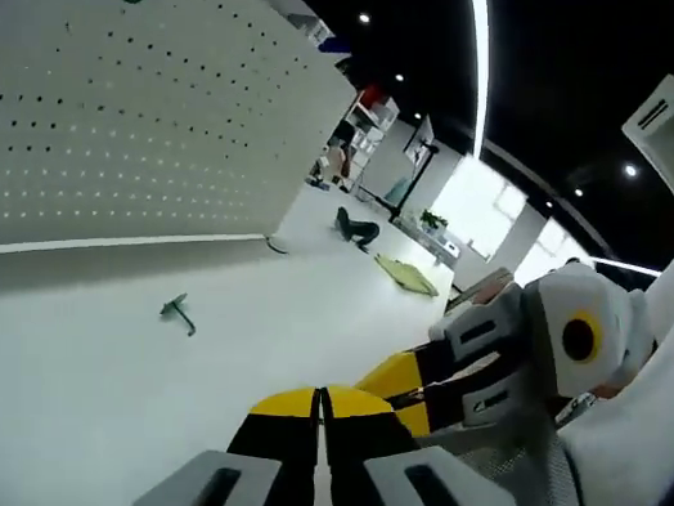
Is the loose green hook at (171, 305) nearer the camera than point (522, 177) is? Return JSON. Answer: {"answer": true}
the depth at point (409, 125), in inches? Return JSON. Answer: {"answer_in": 202.2}
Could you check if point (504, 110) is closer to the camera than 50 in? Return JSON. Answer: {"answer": false}
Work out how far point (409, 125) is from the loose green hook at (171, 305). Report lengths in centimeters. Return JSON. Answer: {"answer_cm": 584.8}
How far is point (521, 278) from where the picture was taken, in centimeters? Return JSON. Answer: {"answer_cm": 494.1}
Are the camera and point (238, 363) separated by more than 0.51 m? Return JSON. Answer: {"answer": false}
